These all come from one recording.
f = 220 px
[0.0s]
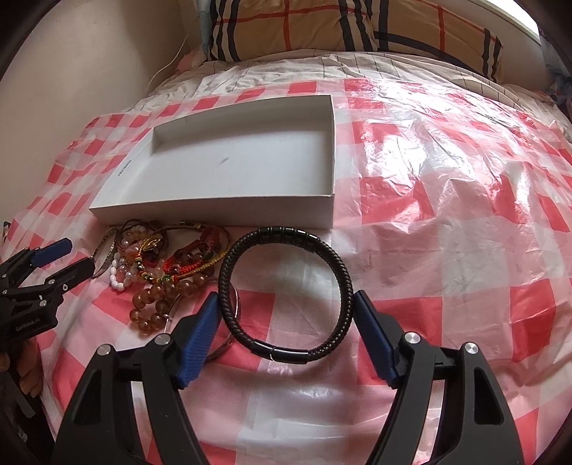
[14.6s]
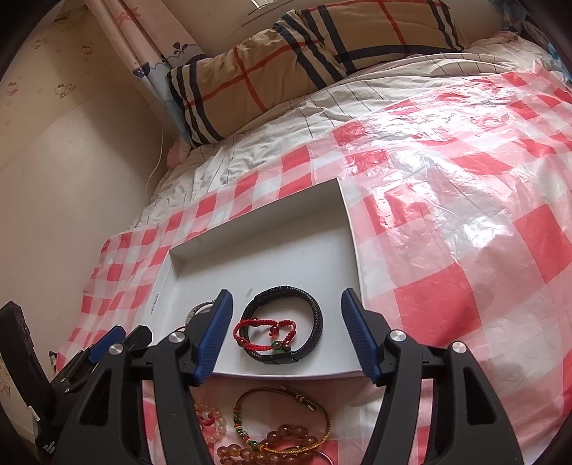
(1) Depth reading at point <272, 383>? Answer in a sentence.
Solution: The camera's distance to point <272, 383> comes out to 153 mm.
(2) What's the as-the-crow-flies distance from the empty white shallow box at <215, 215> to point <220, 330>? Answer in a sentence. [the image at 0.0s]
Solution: The distance from the empty white shallow box at <215, 215> to point <220, 330> is 88 mm.
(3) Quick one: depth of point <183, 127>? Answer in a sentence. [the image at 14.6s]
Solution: The distance between the lens and point <183, 127> is 760 mm.
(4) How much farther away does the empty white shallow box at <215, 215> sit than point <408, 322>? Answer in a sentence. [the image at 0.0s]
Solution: Relative to the camera, the empty white shallow box at <215, 215> is deeper than point <408, 322> by 55 mm.
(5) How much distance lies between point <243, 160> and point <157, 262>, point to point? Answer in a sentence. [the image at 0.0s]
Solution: The distance separating point <243, 160> and point <157, 262> is roughly 141 mm.
